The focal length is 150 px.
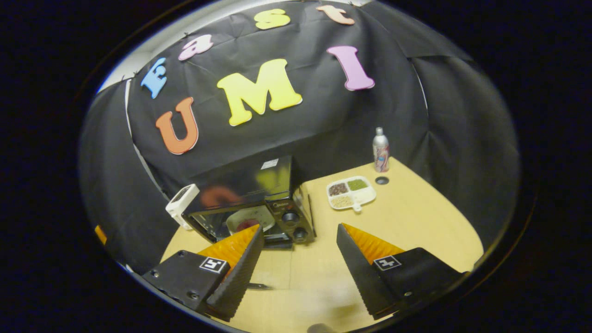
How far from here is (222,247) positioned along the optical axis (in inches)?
3.63

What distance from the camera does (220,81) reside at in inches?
19.32

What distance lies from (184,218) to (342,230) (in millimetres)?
420

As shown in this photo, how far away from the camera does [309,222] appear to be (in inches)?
12.59

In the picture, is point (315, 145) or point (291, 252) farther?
point (315, 145)

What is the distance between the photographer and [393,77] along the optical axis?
18.25 inches

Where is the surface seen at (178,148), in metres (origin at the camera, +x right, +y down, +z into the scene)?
(-0.620, -0.127, 0.576)

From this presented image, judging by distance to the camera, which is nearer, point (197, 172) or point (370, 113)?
point (370, 113)

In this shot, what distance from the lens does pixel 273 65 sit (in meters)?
0.474

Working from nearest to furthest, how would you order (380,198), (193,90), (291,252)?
1. (291,252)
2. (380,198)
3. (193,90)

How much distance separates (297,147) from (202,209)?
0.467 m

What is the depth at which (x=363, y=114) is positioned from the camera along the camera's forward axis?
566 mm

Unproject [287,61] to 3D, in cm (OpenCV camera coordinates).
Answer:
(-4.0, -53.2, 46.6)

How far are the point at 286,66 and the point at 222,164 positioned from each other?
0.591m

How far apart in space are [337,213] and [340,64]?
68.1cm

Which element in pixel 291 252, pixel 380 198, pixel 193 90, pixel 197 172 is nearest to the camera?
pixel 291 252

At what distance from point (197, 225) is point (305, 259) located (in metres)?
0.326

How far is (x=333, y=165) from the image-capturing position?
0.677 m

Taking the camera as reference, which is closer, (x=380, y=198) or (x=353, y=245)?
(x=353, y=245)

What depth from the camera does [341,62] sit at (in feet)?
1.488

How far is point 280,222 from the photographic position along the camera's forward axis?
30.3 cm

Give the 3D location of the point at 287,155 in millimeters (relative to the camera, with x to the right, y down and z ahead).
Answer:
(-41, -75, 648)

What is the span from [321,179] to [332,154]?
0.138 metres
